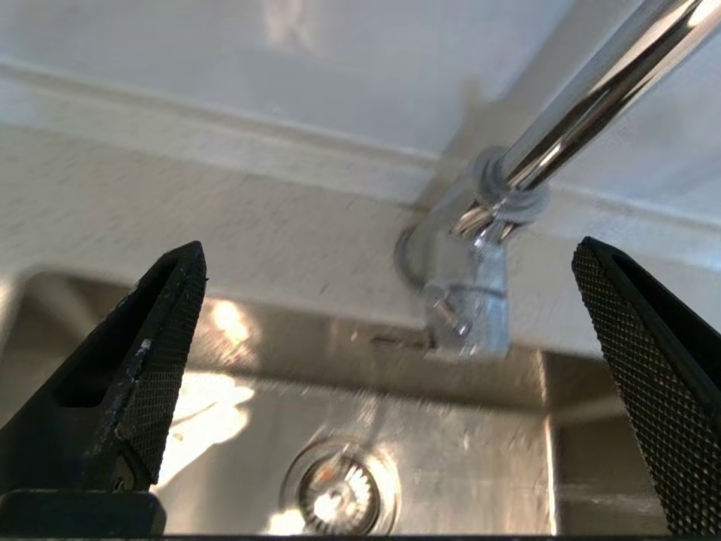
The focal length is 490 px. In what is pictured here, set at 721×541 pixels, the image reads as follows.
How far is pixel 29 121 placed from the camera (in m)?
0.329

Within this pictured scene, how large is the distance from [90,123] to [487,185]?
0.874 feet

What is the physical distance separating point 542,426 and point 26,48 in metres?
0.580

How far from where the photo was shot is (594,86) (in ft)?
0.540

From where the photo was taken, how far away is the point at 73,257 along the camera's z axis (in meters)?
0.319

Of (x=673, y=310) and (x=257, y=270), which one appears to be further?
(x=257, y=270)

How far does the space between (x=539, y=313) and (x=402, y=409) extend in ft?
0.728

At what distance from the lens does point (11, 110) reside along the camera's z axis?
0.322 metres

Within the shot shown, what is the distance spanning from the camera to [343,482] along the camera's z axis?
0.514m

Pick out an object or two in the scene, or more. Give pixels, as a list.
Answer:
- faucet [493,286]

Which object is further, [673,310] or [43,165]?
[43,165]

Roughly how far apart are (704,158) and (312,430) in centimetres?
42.3

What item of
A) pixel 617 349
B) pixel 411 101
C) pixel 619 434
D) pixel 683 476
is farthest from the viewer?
pixel 619 434

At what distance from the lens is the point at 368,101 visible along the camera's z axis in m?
0.300

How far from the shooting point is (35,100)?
0.313 meters

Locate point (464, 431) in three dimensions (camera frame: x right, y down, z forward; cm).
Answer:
(11.9, 18.6, 56.5)

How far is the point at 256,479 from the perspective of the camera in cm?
49.2

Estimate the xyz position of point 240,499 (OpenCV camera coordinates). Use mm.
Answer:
(-120, 228, 482)
